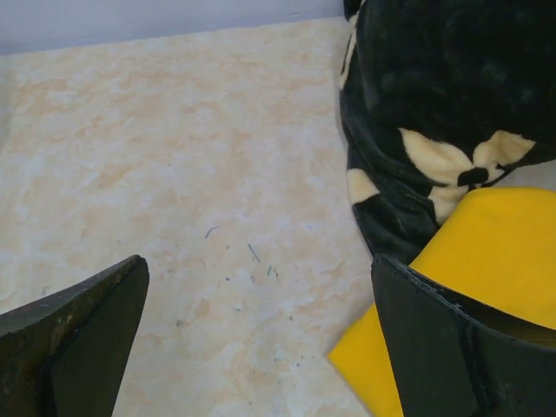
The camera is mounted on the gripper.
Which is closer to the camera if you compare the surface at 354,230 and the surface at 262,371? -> surface at 262,371
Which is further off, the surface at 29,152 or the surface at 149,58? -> surface at 149,58
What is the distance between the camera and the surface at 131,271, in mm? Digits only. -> 126
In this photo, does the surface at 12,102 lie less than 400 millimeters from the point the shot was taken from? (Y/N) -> N
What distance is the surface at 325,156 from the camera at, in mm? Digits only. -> 456
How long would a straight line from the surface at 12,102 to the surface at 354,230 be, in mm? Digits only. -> 507
